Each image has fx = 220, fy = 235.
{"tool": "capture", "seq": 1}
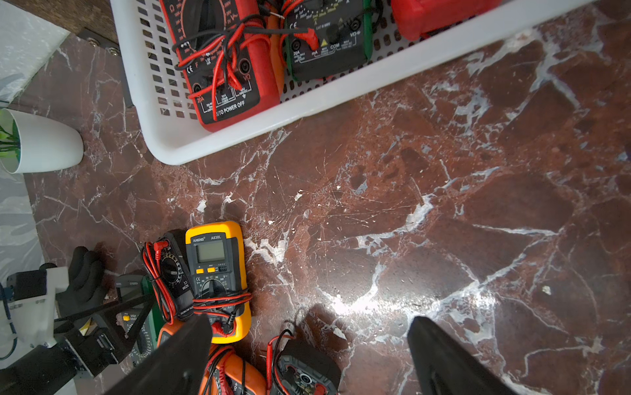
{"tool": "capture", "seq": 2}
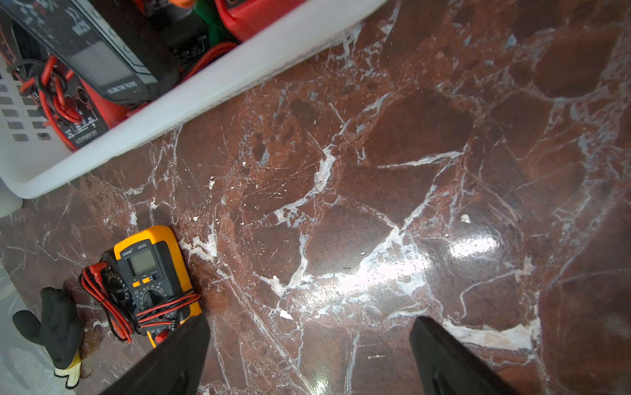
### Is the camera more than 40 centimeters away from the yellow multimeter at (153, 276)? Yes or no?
No.

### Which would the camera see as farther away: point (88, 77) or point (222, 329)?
Point (222, 329).

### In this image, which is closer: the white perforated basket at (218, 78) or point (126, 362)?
The white perforated basket at (218, 78).

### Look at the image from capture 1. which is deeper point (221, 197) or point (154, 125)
Point (221, 197).

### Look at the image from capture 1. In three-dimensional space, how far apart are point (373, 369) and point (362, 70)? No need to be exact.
Approx. 28 centimeters.

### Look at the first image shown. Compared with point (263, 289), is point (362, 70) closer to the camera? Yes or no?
Yes.

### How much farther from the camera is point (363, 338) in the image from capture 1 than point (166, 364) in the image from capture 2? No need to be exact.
19 centimeters.

